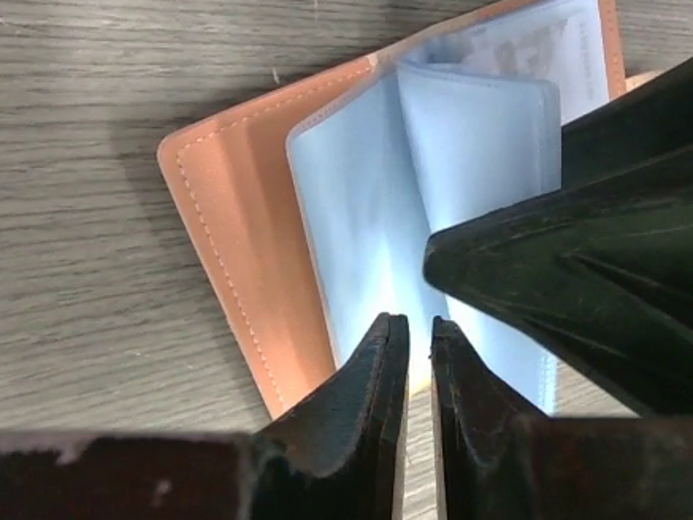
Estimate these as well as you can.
Q: If I jog the gripper right, will it be heading toward the tan leather near <224, 165>? True or false?
A: false
Q: Relative to the line the gripper points along, is the wallet near <311, 191> at most 1.8 cm off? True or false?
A: false
Q: i'm wondering: would 7.6 cm forward leave the fingertips short of the tan leather near <224, 165>? True or false?
A: false
